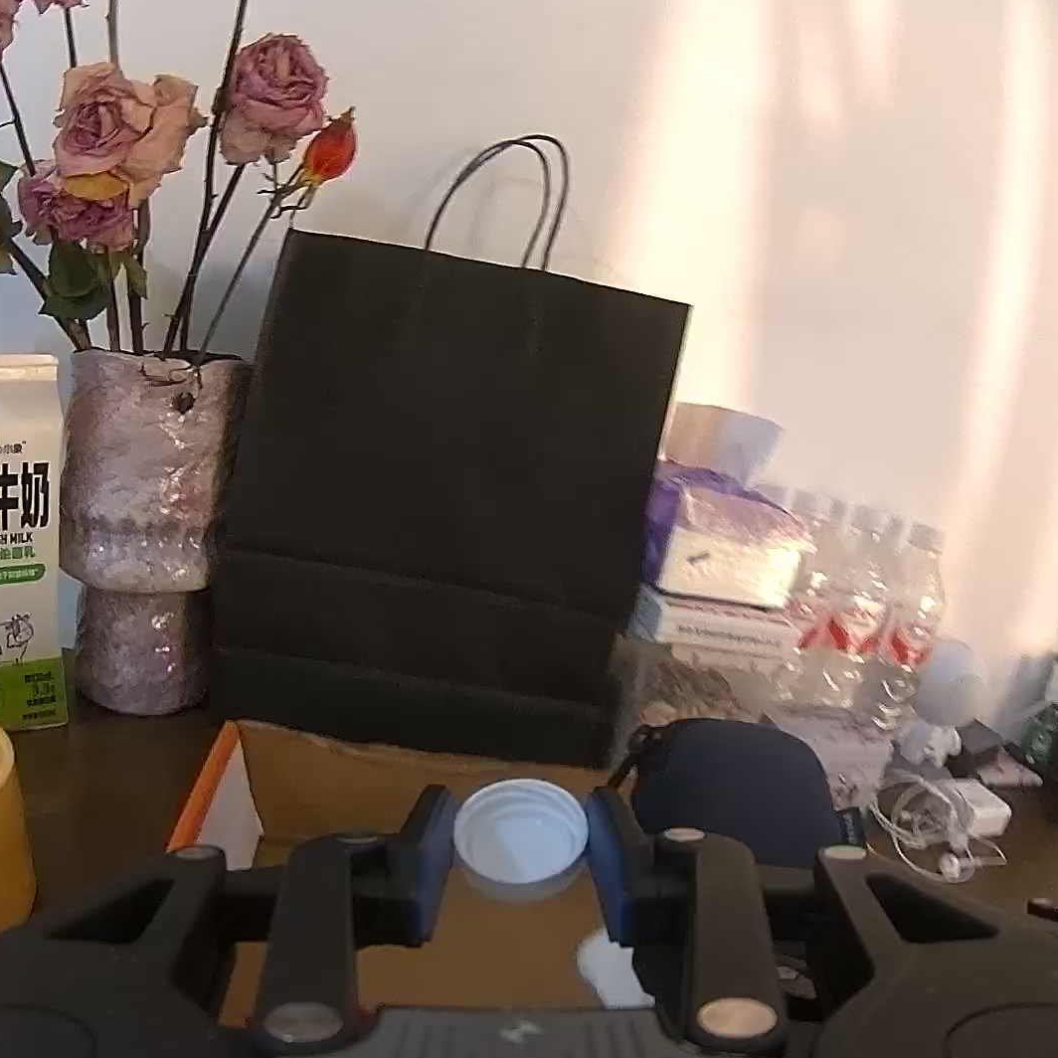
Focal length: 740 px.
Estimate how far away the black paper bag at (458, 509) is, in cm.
45.9
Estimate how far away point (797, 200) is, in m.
0.505
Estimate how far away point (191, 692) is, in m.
0.483
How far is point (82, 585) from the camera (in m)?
0.455
